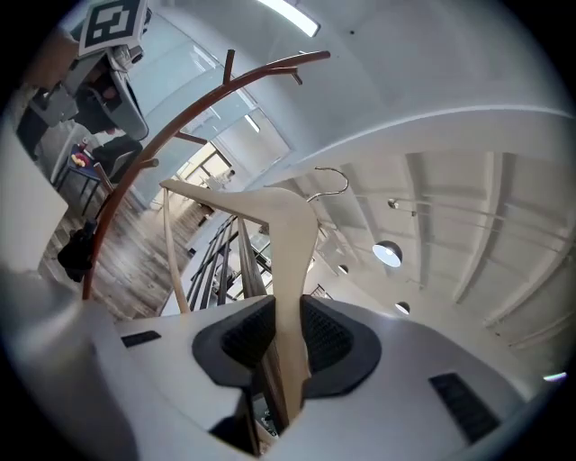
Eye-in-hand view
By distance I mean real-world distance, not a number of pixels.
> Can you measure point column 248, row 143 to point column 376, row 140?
approximately 4.331 meters
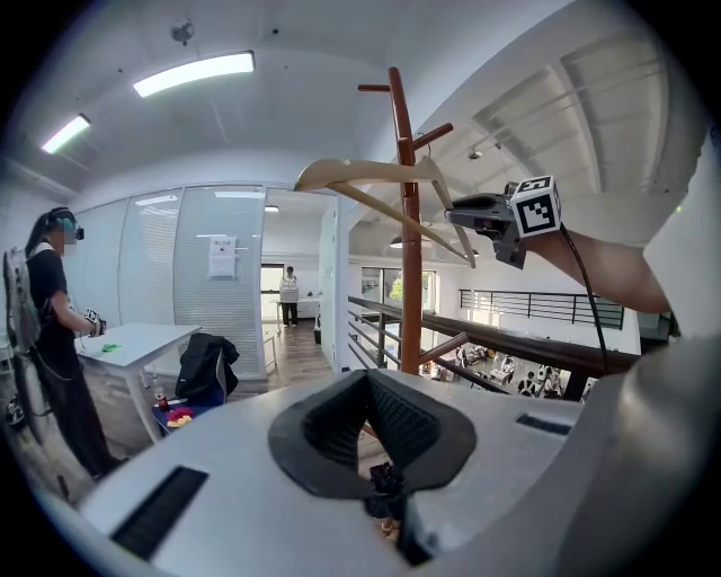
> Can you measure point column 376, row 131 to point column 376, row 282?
approximately 4.822 meters
